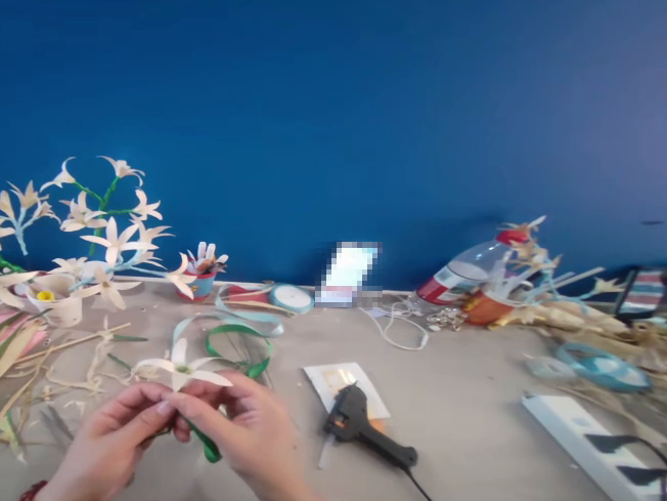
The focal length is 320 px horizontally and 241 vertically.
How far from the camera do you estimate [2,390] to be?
0.25 meters

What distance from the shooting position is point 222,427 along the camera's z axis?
0.20 metres

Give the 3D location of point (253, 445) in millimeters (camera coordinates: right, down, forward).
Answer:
(-47, 182, 206)

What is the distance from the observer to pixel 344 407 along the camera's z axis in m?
0.43

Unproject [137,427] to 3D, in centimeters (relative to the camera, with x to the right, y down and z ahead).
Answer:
(-13.3, 17.6, 18.7)

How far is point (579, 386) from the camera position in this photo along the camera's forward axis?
0.69 m

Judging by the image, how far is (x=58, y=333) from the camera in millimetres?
349

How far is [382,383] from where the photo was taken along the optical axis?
537 millimetres

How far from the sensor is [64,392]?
284mm

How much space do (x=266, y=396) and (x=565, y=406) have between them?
532mm

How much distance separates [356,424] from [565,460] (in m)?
0.28

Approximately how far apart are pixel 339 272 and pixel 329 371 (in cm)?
22.3

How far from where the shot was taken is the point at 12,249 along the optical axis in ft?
1.00

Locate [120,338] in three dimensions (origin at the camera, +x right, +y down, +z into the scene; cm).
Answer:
(-28.7, 16.5, 37.8)

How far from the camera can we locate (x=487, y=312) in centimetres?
73.6
